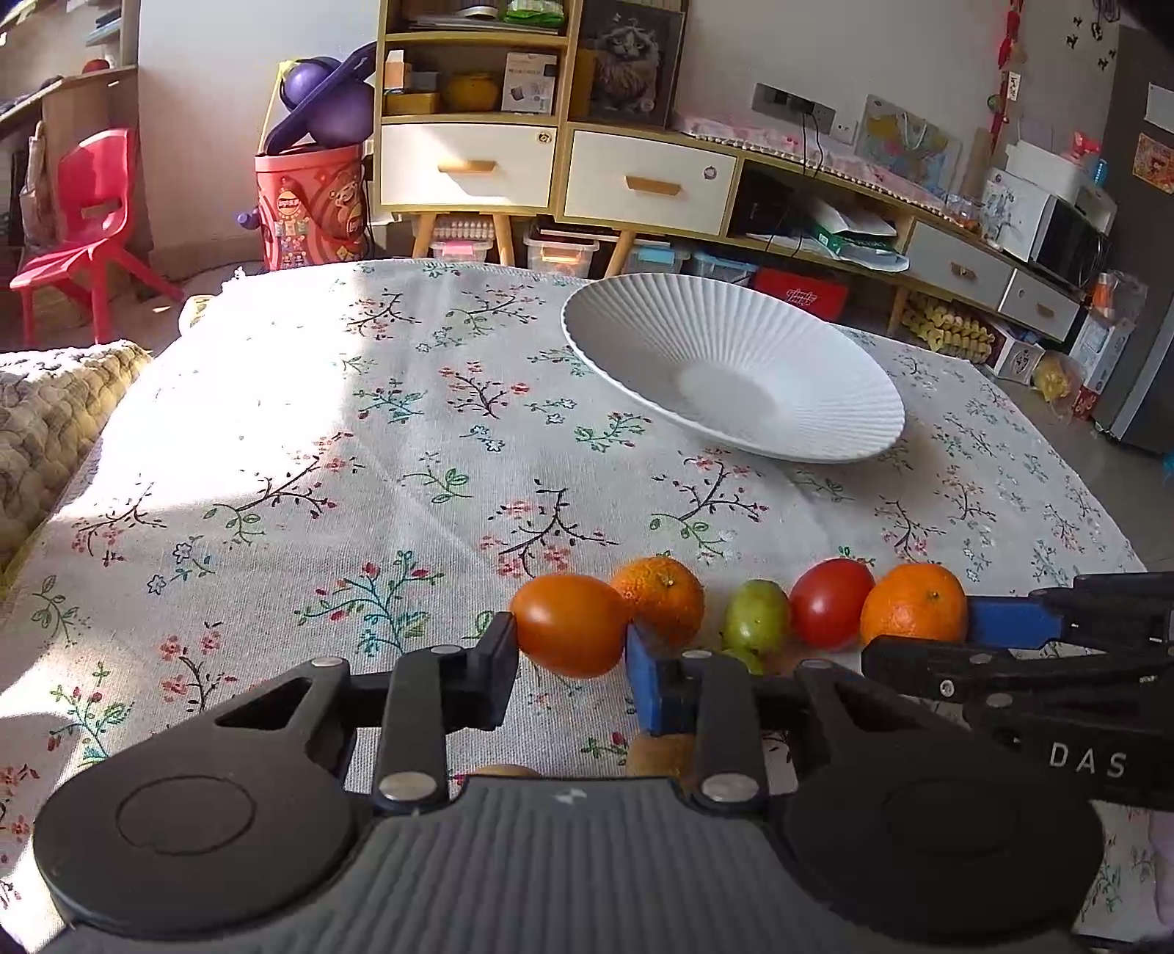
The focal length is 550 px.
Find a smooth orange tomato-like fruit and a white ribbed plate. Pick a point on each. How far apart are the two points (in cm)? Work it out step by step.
Smooth orange tomato-like fruit: at (572, 621), depth: about 14.5 cm
White ribbed plate: at (735, 365), depth: about 34.1 cm
Difference across the image: about 16.2 cm
Depth difference = 34.1 - 14.5 = 19.6 cm
Total distance = sqrt(difference across the image^2 + depth difference^2) = sqrt(16.2^2 + 19.6^2) = 25.4 cm
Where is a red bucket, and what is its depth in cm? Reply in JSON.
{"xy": [312, 190], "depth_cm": 90.6}
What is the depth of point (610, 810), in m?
0.057
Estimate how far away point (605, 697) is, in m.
0.176
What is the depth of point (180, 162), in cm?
96.1
